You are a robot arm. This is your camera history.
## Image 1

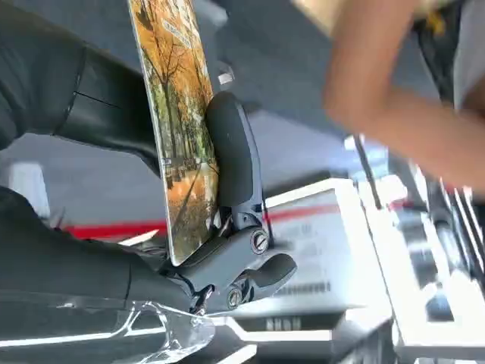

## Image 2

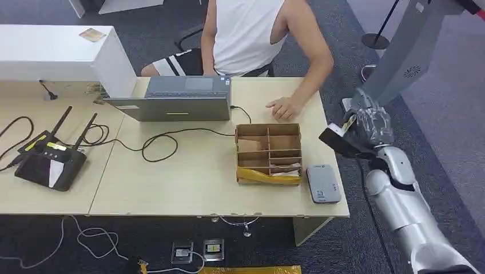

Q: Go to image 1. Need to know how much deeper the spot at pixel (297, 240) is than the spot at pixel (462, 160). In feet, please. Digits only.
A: 16.8
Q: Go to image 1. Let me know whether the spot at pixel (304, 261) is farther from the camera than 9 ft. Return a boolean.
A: true
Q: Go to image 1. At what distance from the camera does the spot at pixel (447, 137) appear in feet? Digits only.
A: 1.6
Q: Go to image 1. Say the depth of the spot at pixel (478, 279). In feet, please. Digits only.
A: 5.1
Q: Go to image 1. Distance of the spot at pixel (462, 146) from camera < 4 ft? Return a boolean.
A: true
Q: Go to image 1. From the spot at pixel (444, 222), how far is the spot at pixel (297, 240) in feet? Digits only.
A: 13.2
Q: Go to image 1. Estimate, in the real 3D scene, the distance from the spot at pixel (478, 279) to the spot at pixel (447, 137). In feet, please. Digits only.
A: 4.7
